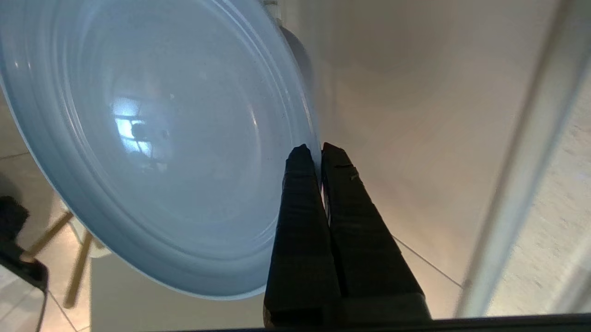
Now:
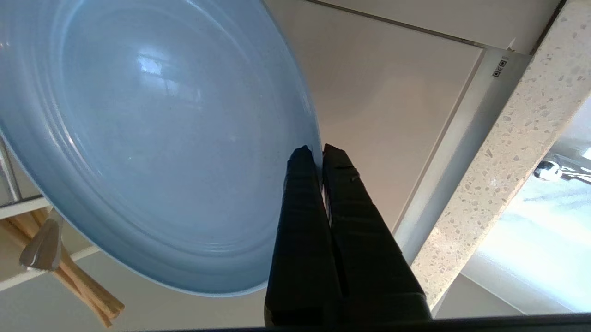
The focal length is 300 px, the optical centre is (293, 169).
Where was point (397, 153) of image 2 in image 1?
[470, 107]
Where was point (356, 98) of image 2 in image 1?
[417, 58]
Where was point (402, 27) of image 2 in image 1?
out of view
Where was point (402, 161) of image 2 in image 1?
[477, 116]
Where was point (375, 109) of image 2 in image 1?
[438, 64]
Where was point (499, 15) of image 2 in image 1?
out of view
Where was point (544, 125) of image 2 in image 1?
out of view
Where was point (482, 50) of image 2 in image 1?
out of view
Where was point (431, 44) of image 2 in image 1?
out of view
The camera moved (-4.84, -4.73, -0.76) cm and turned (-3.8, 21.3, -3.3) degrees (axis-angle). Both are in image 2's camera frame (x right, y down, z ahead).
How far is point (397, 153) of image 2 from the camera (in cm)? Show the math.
Same point in image 1: (470, 107)
Lens distortion: small
Corrected for the turn = (470, 107) rotated by (3.8, -21.3, 3.3) degrees = (346, 101)
Disparity in y = 101 − 153 = -52 px
Pixels from centre = 101 − 169 = -68 px
Depth = (focal length × move down − pixels from centre × move ahead) / disparity = (300 × (-4.73) − (-68) × (-0.76)) / (-52) = (-1419 − 51.68) / (-52) = -1470.68 / (-52) = 28.3 cm
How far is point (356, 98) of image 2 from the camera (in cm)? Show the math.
Same point in image 1: (417, 58)
Lens distortion: small
Corrected for the turn = (417, 58) rotated by (3.8, -21.3, 3.3) degrees = (307, 49)
Disparity in x = 307 − 356 = -49 px
Pixels from centre = 307 − 293 = 14 px
Depth = (focal length × move right − pixels from centre × move ahead) / disparity = (300 × (-4.84) − 14 × (-0.76)) / (-49) = (-1452 − (-10.64)) / (-49) = -1441.36 / (-49) = 29.4 cm
